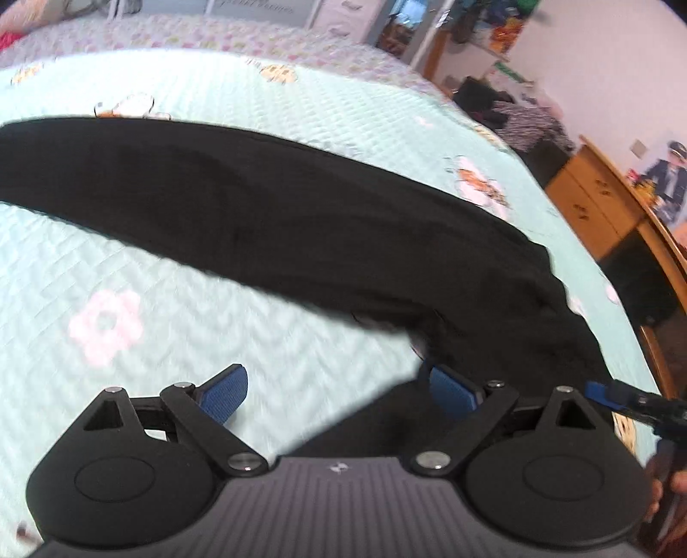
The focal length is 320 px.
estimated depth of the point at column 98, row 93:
30.8cm
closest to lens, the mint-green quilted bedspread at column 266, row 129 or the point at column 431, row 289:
The point at column 431, row 289
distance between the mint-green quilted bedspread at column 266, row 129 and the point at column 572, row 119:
184.7cm
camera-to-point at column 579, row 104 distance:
117.2cm
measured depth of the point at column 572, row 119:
124.1cm
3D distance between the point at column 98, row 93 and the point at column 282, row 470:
55.2cm
